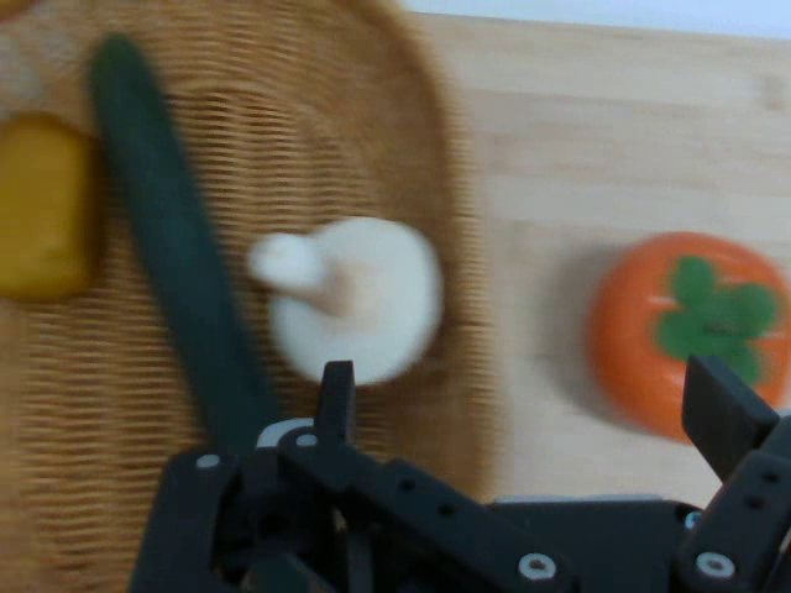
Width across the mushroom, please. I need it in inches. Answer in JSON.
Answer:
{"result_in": 3.1}
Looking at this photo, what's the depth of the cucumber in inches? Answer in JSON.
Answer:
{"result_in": 12.5}
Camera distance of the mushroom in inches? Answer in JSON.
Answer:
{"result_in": 12.3}
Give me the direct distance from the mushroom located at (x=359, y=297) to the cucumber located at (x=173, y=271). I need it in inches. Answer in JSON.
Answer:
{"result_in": 3.1}
